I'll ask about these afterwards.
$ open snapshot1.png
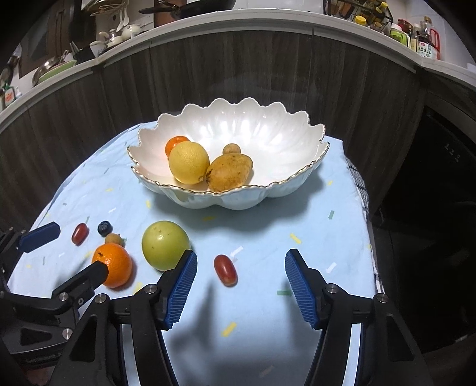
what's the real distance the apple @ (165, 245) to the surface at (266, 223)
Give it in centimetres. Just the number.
11.1
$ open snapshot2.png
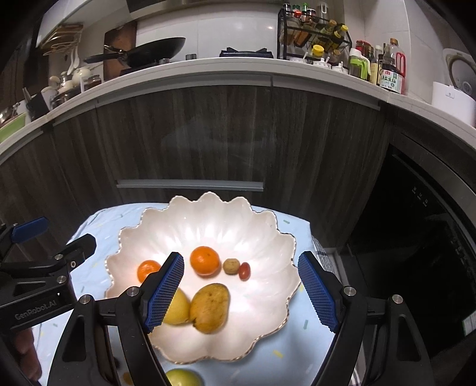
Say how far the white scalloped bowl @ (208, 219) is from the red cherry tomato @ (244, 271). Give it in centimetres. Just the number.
12.2
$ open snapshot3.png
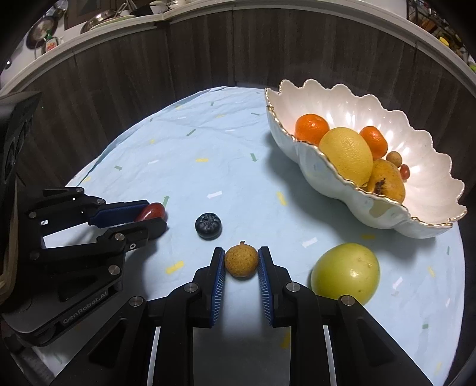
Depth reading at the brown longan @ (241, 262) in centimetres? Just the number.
10.5
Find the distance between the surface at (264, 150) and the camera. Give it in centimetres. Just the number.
21.6
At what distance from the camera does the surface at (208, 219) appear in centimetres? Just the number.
14.3
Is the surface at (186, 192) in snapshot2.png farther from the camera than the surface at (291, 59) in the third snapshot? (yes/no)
yes
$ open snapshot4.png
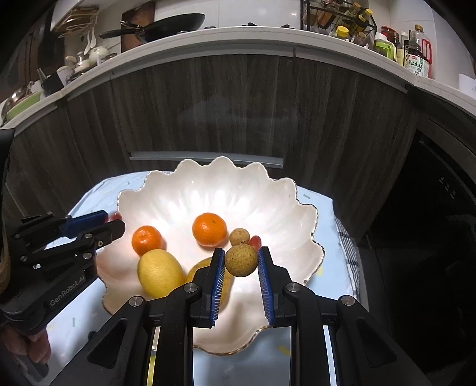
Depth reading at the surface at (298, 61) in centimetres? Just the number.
33.7
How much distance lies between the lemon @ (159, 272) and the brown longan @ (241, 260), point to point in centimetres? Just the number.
11.1
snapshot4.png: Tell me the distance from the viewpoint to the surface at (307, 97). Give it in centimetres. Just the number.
40.1
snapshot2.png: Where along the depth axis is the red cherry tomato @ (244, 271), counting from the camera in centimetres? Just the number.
27.3
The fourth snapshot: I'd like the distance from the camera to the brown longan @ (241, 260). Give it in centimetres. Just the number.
10.7
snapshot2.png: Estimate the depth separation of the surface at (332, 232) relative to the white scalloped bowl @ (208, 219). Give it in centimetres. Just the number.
39.4
